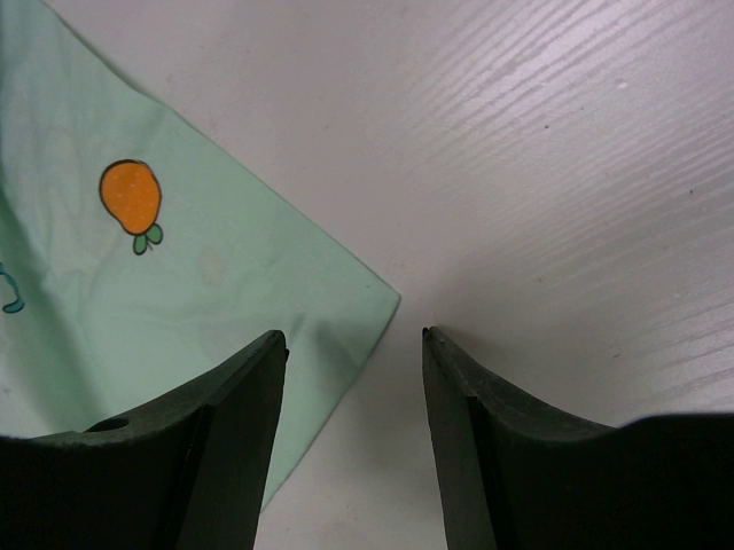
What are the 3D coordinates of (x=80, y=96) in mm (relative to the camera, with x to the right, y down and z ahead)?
(-125, -79, 194)

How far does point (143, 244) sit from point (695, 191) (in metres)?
0.203

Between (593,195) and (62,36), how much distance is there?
0.217 metres

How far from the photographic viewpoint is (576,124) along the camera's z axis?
0.118 m

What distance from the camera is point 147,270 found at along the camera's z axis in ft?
0.674

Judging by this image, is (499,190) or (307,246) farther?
(307,246)

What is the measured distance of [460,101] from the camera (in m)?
0.129

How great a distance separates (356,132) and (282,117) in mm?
29

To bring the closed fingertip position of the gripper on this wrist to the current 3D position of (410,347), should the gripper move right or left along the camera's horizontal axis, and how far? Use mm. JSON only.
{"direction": "right", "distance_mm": 19}

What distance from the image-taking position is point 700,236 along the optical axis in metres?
0.113

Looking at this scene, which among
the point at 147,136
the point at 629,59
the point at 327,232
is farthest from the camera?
the point at 147,136

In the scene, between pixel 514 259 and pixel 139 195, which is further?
pixel 139 195

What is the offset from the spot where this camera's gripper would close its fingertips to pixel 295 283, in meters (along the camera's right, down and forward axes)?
(-0.023, -0.017, 0.023)

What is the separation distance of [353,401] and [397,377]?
23 millimetres

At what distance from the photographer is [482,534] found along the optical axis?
0.235ft

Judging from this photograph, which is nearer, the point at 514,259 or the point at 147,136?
the point at 514,259

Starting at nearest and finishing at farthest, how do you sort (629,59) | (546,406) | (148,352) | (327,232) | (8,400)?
(546,406) → (629,59) → (327,232) → (148,352) → (8,400)

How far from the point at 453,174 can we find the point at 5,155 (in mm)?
234

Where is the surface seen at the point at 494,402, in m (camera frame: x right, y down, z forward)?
(0.023, 0.023, 0.084)

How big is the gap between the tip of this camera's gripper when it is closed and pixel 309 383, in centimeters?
4.5

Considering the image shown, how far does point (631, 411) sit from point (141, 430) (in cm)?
12.9

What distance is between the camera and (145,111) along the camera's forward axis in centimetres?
18.1

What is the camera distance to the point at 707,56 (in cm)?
10.3

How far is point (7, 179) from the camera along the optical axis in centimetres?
23.4

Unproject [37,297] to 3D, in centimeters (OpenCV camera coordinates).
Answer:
(-18.7, 1.1, 25.2)

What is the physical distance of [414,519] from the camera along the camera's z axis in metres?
0.178

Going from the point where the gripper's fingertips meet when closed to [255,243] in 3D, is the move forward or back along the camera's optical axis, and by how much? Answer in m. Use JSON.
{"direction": "forward", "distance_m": 0.026}
